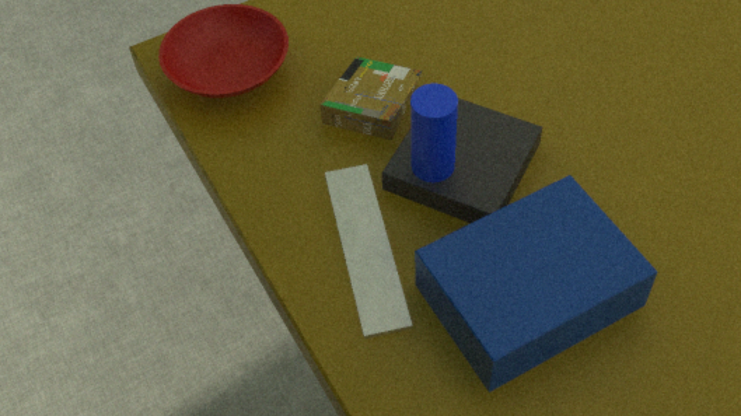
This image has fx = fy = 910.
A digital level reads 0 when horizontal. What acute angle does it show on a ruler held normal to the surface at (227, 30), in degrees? 51
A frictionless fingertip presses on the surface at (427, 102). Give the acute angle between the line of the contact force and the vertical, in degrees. 0
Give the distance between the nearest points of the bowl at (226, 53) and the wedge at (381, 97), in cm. 4.2
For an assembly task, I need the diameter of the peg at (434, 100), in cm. 2.9
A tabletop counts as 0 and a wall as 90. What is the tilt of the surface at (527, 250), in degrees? 0
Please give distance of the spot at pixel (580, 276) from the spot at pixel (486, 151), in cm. 12.3
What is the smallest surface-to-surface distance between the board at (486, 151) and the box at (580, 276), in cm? 0.9
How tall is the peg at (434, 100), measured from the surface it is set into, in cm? 6.4
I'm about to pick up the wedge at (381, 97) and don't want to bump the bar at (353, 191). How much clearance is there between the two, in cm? 2.9
